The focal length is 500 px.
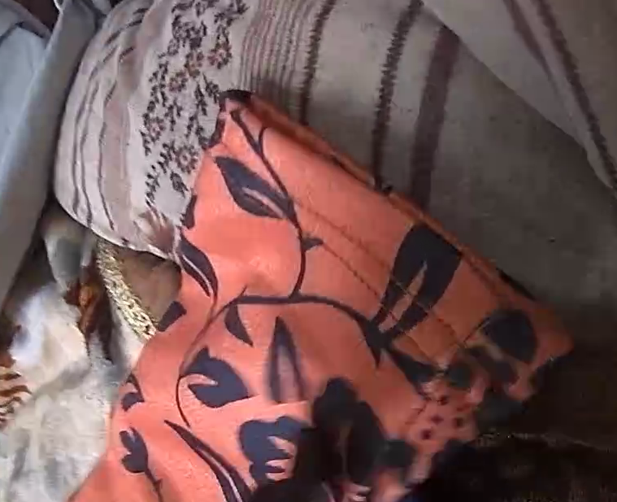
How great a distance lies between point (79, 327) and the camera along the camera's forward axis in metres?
0.252

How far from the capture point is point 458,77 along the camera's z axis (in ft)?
0.392

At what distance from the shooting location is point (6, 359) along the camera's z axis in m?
0.301

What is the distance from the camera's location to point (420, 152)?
0.125m

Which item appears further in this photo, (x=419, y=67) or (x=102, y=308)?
(x=102, y=308)

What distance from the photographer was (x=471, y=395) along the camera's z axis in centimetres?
8.2

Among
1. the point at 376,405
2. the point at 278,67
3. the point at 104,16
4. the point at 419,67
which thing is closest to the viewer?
the point at 376,405

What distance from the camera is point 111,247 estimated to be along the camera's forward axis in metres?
0.251

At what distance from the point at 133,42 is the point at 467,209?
189 mm

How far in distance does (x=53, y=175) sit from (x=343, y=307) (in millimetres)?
271

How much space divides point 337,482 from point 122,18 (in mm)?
260

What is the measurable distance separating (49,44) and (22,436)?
0.252 m

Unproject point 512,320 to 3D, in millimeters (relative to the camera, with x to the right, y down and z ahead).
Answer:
(36, 12, 81)

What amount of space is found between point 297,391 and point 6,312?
0.979 feet

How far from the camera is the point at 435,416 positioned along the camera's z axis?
85 mm

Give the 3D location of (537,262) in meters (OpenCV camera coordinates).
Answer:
(0.053, 0.002, 0.107)

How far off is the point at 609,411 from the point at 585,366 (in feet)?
0.039

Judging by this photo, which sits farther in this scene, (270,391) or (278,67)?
(278,67)

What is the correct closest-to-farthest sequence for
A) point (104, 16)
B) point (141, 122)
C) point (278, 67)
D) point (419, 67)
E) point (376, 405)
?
point (376, 405), point (419, 67), point (278, 67), point (141, 122), point (104, 16)

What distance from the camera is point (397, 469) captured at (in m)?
0.088

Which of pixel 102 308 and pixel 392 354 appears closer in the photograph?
pixel 392 354

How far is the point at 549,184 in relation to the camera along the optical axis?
10.6 centimetres

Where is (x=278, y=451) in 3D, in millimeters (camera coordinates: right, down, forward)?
(-8, 47, 111)
